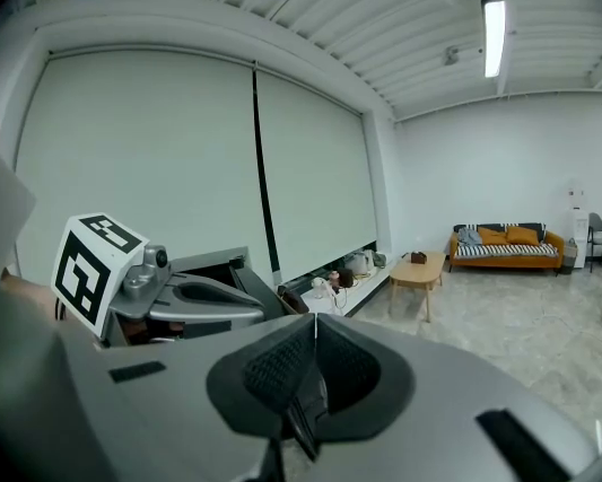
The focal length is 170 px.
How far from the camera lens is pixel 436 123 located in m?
2.12

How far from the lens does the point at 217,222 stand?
3.633 feet

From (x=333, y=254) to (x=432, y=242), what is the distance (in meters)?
2.32

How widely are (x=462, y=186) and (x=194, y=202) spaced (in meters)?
3.70

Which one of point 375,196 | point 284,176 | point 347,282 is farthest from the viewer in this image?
point 375,196

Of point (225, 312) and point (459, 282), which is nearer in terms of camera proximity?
point (225, 312)

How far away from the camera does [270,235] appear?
4.476 ft

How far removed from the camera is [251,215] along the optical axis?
126.3 centimetres

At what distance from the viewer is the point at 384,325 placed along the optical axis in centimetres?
151.0

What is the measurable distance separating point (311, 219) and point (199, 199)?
3.191ft

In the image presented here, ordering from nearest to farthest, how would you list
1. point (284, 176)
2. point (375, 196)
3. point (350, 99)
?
point (284, 176) → point (350, 99) → point (375, 196)

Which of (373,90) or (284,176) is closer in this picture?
(284,176)

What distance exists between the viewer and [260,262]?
1.32 meters

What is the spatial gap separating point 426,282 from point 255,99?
2218 millimetres

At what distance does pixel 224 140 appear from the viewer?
1.08 meters

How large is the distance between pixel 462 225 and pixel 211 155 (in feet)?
12.11

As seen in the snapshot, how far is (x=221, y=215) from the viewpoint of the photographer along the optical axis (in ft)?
3.68

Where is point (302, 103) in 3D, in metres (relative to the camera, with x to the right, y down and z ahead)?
(-0.013, -1.449, 1.489)

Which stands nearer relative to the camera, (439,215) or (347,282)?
(347,282)

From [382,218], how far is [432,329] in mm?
1652

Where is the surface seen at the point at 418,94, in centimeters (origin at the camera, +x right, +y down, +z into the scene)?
(192.5, -246.1, 188.5)

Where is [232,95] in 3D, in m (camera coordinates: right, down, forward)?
(-0.575, -1.147, 1.058)

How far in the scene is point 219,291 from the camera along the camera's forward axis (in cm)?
18.1
